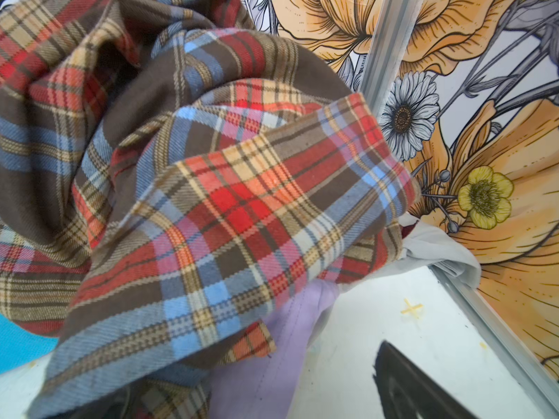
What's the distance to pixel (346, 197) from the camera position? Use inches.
4.3
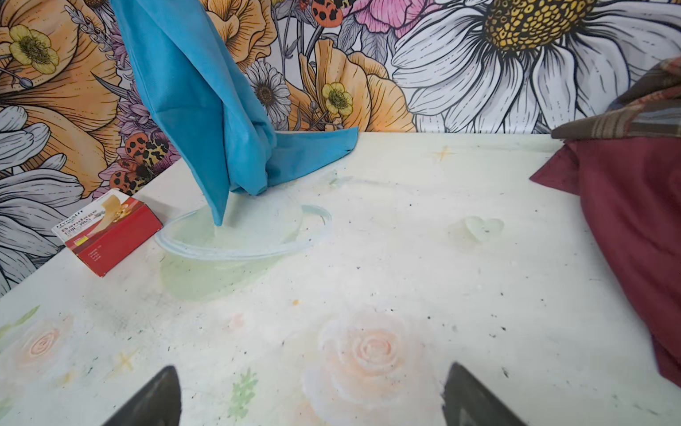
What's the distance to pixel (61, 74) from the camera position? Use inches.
18.1
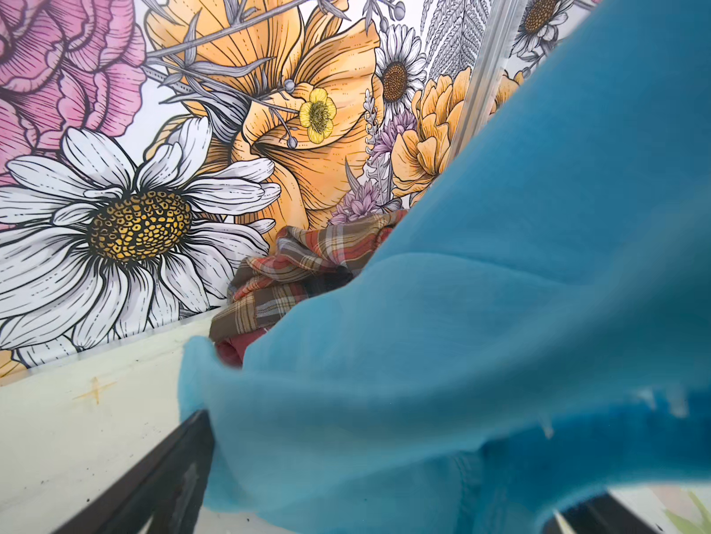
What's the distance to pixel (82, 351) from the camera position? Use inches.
14.6
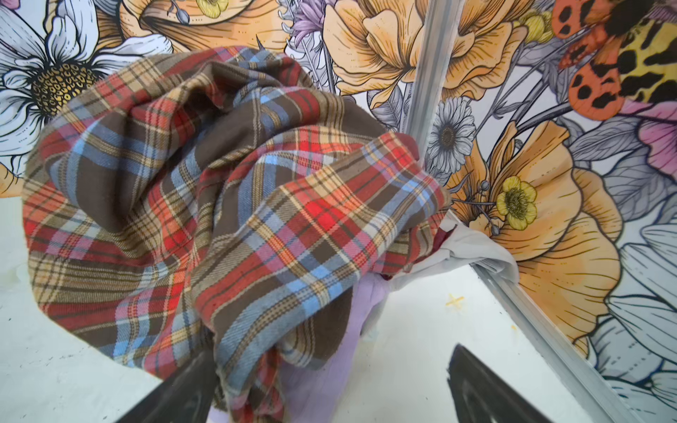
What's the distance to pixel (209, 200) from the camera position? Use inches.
6.2
